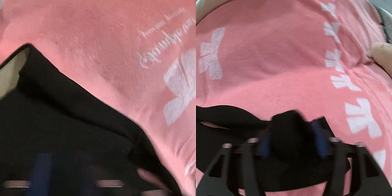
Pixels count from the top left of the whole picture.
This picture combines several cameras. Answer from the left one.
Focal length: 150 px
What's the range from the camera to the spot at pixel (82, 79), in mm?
roughly 324 mm
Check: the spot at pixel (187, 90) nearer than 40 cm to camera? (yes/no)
no
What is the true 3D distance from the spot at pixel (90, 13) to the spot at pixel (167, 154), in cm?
roughly 50 cm
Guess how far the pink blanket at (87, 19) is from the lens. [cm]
roughly 33 cm
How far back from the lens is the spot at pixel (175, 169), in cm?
roughly 47 cm
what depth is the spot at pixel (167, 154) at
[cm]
roughly 48 cm
